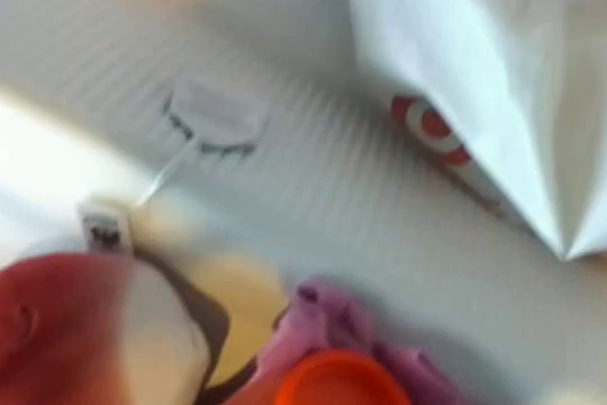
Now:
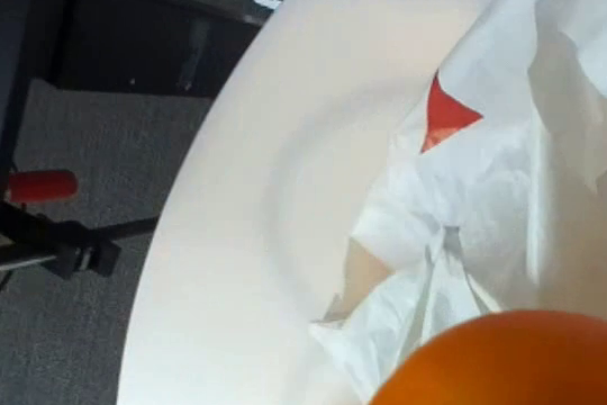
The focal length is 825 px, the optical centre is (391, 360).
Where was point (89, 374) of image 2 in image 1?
out of view
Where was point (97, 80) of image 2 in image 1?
out of view
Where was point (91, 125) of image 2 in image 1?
out of view
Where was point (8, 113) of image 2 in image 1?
out of view
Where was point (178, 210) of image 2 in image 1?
out of view
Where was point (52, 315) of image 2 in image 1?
out of view
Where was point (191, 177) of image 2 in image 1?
out of view
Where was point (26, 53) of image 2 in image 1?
out of view
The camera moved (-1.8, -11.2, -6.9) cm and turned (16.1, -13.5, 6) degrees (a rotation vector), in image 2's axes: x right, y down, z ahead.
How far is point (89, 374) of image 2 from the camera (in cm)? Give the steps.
In image 1: out of view, so can't triangulate
Depth ≈ 145.9 cm
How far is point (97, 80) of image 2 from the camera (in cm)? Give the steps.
In image 1: out of view, so can't triangulate
Depth ≈ 64.9 cm
